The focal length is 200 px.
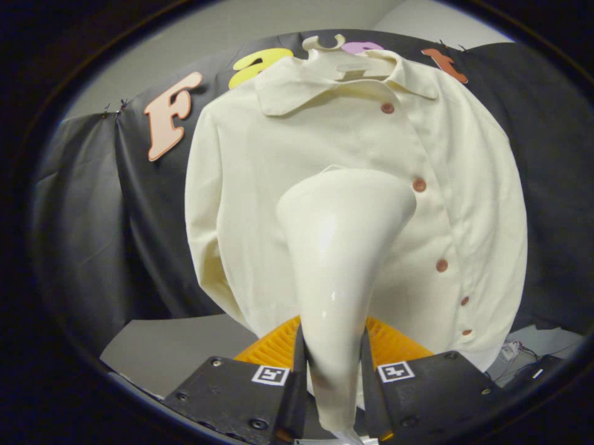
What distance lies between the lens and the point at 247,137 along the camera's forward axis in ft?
0.586

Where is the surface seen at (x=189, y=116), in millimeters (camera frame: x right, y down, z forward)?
(-339, -355, 456)

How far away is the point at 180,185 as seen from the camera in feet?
1.681

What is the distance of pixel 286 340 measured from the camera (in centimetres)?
9.7

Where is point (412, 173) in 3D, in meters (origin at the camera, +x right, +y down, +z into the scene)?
(0.106, -0.055, 0.163)

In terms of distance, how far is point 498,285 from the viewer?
0.156 m

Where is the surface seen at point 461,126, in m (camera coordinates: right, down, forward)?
(0.178, -0.133, 0.148)

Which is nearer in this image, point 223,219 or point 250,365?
point 250,365

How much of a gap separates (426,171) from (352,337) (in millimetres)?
176

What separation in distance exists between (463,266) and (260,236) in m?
0.216

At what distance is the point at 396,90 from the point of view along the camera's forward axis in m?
0.156

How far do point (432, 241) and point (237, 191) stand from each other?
0.192m

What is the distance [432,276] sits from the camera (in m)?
0.163

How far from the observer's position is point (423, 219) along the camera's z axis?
0.161 m

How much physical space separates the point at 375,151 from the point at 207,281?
22.0cm

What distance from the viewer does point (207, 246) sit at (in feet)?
0.601

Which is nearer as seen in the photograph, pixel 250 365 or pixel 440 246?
pixel 250 365

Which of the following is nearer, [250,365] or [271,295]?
[250,365]

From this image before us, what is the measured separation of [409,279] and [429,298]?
0.040 meters

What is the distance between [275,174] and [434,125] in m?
0.180

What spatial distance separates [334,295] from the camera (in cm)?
9.8
